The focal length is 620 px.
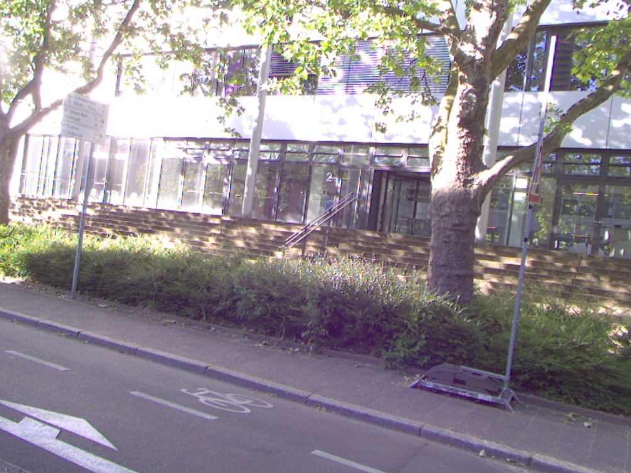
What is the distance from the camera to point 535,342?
801 cm

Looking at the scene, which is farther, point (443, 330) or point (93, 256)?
point (93, 256)

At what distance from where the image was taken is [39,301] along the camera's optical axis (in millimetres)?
10440

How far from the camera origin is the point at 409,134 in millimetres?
22119

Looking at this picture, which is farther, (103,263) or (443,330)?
(103,263)

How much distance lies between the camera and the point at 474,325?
8227mm

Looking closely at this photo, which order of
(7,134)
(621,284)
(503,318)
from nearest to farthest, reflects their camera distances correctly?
(503,318), (7,134), (621,284)

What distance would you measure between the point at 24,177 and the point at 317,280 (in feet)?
90.4

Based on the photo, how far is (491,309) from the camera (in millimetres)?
8934

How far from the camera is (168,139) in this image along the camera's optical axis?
2722cm

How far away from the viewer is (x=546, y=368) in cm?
761

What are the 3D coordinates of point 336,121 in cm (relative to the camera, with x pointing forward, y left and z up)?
(2344, -74, 412)

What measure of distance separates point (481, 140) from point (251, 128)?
1717 centimetres

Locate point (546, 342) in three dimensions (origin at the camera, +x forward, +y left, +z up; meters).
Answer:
(7.99, -2.83, -1.27)

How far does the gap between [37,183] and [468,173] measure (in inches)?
1092

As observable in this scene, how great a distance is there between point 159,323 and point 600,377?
20.4 ft

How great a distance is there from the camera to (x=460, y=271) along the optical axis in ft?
28.9

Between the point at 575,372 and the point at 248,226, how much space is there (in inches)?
522

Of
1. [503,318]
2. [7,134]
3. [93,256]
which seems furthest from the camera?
[7,134]

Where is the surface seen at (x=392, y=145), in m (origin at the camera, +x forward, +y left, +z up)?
(22.66, -2.71, 3.14)

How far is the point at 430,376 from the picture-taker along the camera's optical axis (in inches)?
295

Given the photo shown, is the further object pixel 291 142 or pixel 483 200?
pixel 291 142

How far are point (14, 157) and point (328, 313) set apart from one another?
904 centimetres
